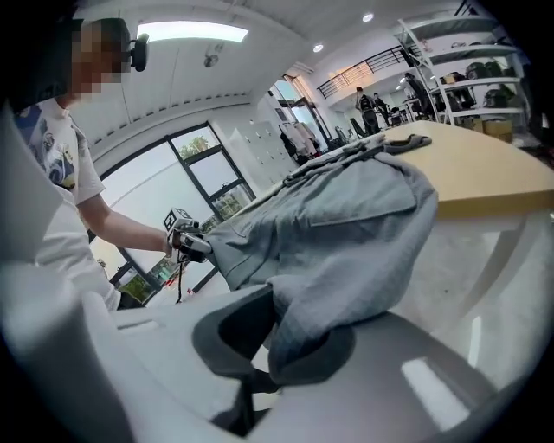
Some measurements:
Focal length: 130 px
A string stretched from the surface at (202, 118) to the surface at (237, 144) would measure 1.1m.
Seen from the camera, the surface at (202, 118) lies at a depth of 2.1m.
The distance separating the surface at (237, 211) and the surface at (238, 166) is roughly 1.0m.
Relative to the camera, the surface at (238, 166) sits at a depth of 2.6m.
